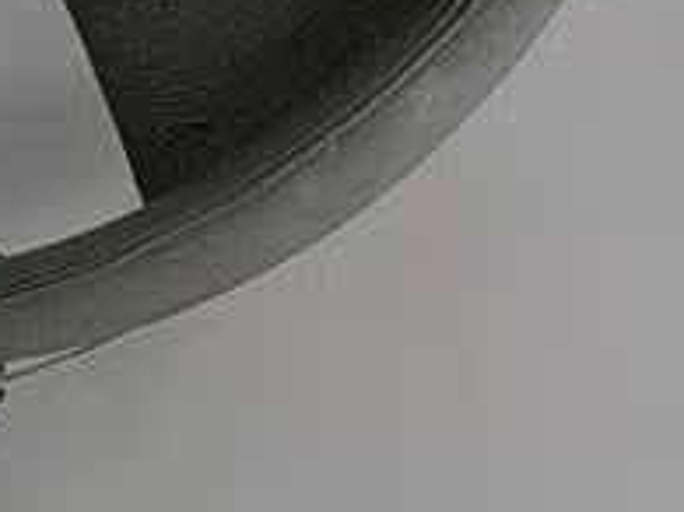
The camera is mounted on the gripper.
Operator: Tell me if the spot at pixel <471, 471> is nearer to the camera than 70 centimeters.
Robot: Yes.
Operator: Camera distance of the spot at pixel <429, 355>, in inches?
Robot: 15.1 inches.
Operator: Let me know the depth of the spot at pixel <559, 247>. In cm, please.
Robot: 38.9 centimeters.
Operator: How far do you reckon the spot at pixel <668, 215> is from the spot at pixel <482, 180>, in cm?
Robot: 9.5 centimeters.
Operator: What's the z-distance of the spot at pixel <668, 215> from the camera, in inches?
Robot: 15.4 inches.
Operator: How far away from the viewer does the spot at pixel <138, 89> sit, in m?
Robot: 0.137 meters.
